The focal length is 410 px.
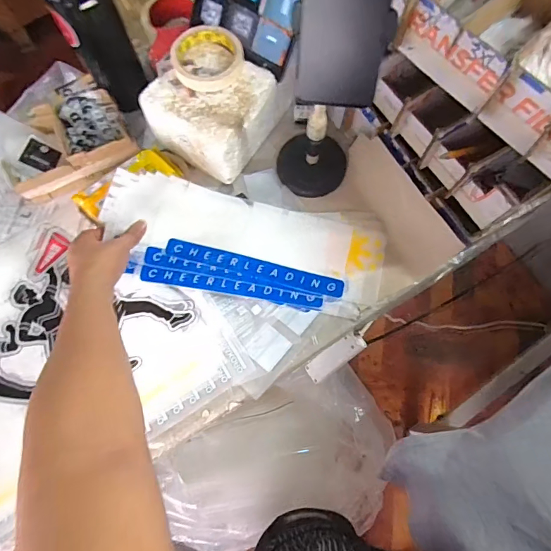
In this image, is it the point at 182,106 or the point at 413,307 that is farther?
the point at 413,307

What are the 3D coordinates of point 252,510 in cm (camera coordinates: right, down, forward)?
(-4.6, 47.6, 83.3)

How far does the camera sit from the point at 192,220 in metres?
0.616

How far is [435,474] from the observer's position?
42.0 cm

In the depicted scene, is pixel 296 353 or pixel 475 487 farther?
pixel 296 353

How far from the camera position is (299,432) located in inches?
35.16

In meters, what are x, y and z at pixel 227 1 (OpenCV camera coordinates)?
(-0.066, -0.374, 0.561)

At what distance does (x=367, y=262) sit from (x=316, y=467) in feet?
1.649

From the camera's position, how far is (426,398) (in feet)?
4.283

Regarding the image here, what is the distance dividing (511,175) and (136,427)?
0.548m

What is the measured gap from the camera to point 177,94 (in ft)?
1.816

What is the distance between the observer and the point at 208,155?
585 mm

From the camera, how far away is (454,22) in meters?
0.440

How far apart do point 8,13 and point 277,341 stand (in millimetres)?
1890

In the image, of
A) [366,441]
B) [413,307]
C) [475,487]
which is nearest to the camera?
[475,487]

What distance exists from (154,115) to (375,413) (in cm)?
68.0

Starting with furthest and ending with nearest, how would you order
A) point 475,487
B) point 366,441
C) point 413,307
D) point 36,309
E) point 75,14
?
1. point 413,307
2. point 366,441
3. point 36,309
4. point 75,14
5. point 475,487

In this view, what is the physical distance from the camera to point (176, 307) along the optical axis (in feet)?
1.922

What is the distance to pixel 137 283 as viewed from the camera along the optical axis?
1.943 feet

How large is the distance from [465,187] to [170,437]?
1.615 feet

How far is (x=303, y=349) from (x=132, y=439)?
29.5 cm

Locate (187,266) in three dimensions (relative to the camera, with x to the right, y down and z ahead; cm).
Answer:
(-12.9, -1.3, 59.8)

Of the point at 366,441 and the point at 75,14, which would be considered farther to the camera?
the point at 366,441
